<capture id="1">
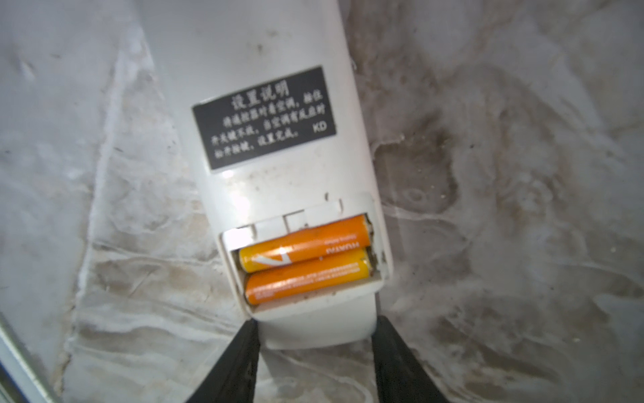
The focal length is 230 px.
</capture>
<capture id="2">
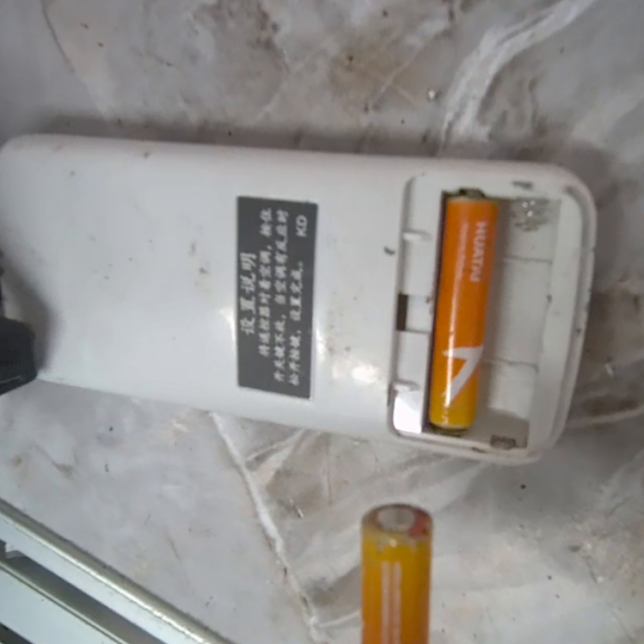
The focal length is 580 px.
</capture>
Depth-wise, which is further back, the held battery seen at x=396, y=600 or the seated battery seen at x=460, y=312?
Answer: That's the seated battery.
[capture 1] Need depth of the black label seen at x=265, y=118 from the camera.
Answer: About 6.2 cm from the camera.
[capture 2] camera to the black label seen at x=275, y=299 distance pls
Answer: 11.8 cm or so.
